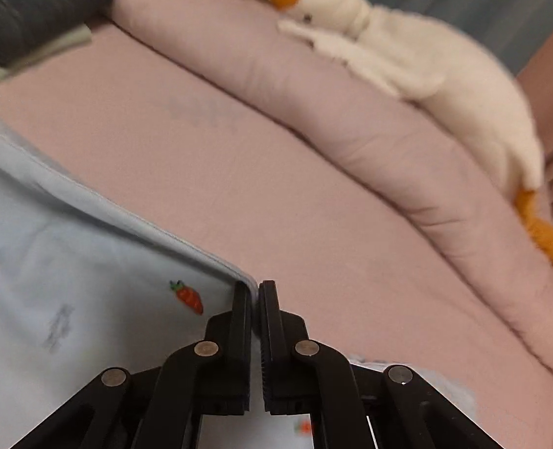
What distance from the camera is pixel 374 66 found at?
453 millimetres

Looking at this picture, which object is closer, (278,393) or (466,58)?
(278,393)

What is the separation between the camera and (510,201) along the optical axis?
511 millimetres

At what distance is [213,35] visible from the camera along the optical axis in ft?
0.999

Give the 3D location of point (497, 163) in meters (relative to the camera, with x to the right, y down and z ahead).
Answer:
(0.459, -0.118, 0.489)

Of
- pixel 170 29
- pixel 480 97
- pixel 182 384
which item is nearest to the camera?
pixel 182 384

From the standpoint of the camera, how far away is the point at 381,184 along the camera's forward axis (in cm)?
31.7

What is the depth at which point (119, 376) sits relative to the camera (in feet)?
0.210

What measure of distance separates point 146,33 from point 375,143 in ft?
0.994

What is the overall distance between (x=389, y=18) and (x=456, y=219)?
0.497 m

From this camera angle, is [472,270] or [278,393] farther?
[472,270]

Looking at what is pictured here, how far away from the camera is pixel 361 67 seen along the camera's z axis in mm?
444

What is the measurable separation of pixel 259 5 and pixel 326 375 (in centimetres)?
58.9

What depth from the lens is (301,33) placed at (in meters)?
0.432

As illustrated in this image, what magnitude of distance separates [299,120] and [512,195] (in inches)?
20.99

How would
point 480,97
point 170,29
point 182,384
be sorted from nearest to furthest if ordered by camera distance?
1. point 182,384
2. point 170,29
3. point 480,97

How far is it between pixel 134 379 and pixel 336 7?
66.9 cm

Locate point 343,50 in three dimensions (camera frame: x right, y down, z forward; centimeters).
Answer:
(12.0, -29.4, 44.3)

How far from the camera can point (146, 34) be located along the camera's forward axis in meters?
0.283

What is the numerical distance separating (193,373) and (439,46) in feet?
2.138

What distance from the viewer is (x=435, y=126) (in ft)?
1.546

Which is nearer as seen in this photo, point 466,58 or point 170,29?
point 170,29

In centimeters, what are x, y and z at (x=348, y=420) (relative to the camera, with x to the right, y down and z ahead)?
(1.6, 4.2, 5.4)
